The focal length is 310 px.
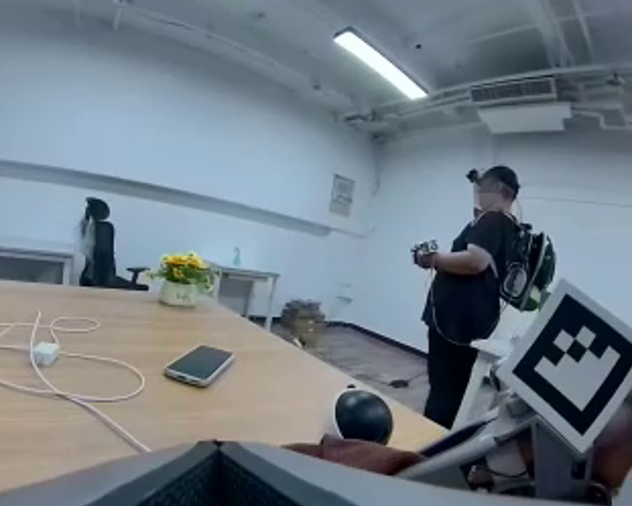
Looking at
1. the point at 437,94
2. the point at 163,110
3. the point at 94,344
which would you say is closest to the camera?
the point at 94,344

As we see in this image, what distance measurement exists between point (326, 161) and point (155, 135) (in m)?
2.33

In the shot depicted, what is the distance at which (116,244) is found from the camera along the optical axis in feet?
8.78

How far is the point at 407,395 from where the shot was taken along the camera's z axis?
255.4 centimetres

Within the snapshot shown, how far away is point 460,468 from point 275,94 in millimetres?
4145

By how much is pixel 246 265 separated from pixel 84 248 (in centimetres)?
192.6

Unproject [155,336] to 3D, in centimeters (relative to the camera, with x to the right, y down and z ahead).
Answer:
(-33.9, 17.8, 57.9)

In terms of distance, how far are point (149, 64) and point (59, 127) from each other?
113.1 centimetres

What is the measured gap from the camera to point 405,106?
13.335 feet

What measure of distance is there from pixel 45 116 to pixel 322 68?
3.12 metres

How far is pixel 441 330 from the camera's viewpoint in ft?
4.67

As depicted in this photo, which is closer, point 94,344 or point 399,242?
point 94,344

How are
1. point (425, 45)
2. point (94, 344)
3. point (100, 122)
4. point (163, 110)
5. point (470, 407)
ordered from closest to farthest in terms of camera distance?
point (94, 344) → point (470, 407) → point (100, 122) → point (163, 110) → point (425, 45)

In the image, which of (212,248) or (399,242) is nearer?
(212,248)

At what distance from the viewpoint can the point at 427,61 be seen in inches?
135.62

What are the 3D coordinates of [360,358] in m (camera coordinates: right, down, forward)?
(0.522, 1.134, 3.329)

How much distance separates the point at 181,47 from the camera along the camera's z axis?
2.85 meters

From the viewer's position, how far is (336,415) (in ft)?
0.84

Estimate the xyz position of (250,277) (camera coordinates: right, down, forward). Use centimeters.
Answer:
(-73.0, 27.3, 346.2)

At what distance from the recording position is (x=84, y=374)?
335 millimetres

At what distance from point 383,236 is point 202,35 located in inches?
138.03

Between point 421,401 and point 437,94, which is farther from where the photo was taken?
point 437,94

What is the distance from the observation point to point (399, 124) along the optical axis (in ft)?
15.43
